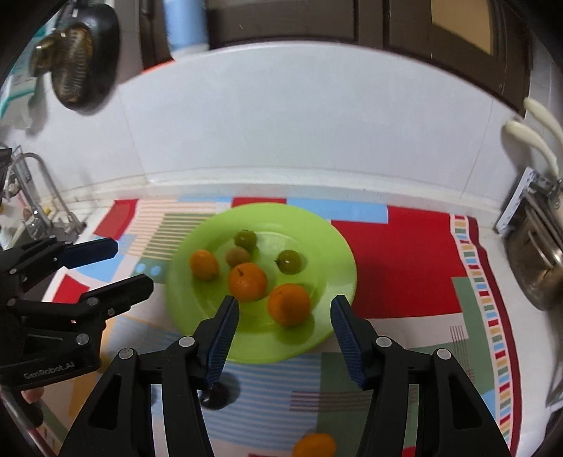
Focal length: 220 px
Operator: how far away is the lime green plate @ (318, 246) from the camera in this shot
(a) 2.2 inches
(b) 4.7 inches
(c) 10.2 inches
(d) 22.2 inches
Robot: c
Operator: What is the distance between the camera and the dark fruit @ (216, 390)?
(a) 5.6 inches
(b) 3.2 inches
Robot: a
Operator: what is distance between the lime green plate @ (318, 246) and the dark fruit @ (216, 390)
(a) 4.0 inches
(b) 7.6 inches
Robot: b
